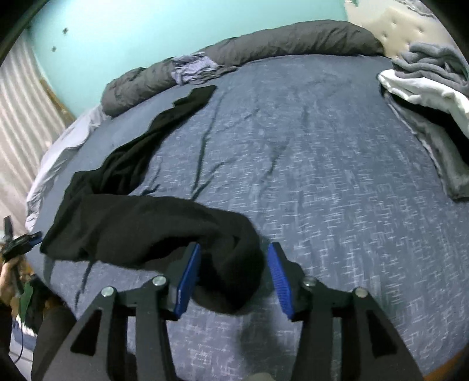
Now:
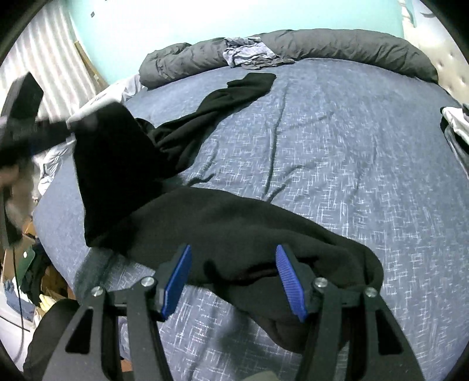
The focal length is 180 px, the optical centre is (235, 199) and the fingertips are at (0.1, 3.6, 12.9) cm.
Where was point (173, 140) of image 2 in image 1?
[123, 162]
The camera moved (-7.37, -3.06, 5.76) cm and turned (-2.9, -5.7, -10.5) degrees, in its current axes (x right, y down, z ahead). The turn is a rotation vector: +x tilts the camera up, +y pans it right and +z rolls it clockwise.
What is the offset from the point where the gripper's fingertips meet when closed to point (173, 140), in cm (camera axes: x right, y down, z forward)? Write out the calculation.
In image 1: (123, 162)
Lens distortion: too large to triangulate
Estimated depth ≈ 30.9 cm
Right of the camera ≈ -11.7 cm
Down from the camera ≈ -11.1 cm
Offset = (right, down, depth) − fingertips = (-11.7, -11.1, 30.9) − (0.1, 3.6, 12.9) = (-11.8, -14.7, 18.0) cm
Is that point where the fingertips would close? no
